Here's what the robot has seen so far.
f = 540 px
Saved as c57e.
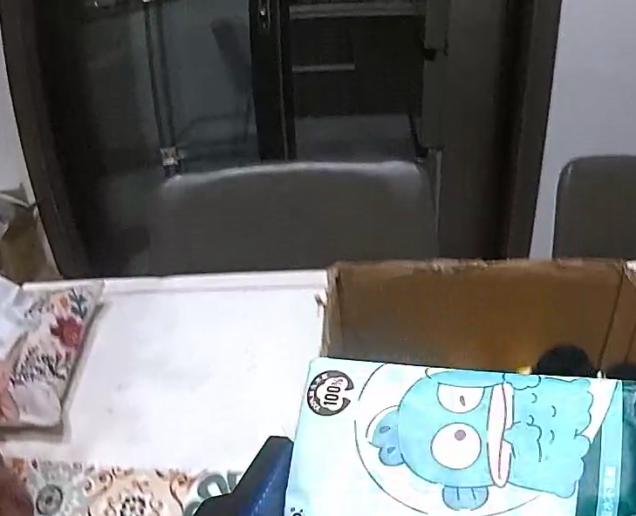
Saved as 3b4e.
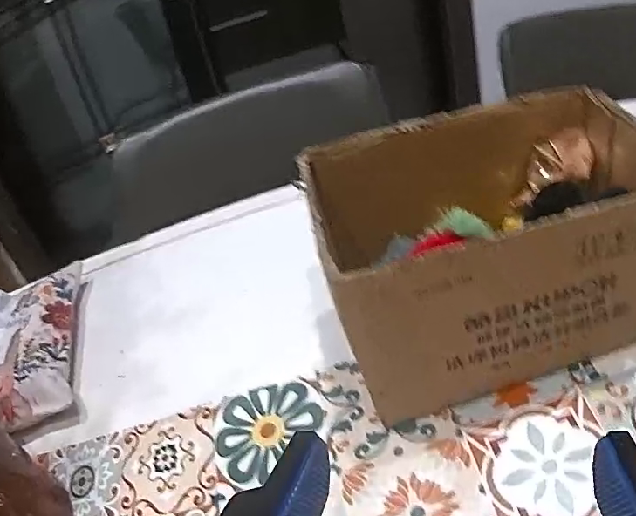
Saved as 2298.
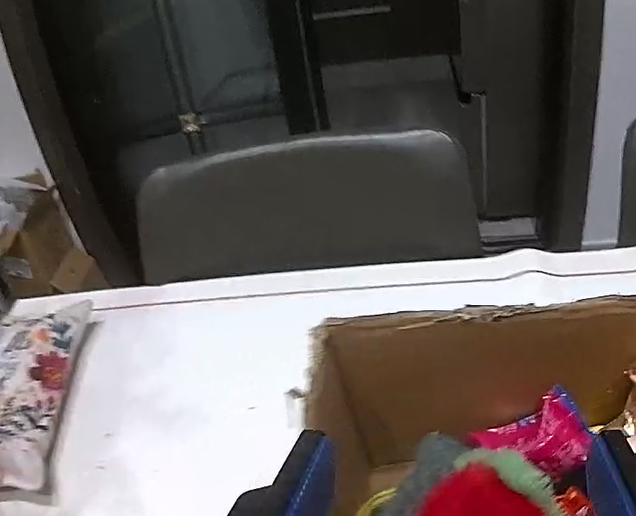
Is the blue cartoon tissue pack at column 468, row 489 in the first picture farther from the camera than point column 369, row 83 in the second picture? Nope.
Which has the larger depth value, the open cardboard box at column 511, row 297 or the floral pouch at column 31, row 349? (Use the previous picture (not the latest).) The floral pouch.
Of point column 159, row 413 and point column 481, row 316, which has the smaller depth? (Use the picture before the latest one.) Point column 481, row 316.
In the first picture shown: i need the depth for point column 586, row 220 0.651m.
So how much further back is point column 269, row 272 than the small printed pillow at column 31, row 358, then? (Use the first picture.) 0.194m.
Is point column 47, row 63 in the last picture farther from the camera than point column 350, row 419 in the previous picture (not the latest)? Yep.
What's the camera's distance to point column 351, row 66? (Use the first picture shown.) 3.172m.
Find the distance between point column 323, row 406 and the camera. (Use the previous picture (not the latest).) 0.402m.
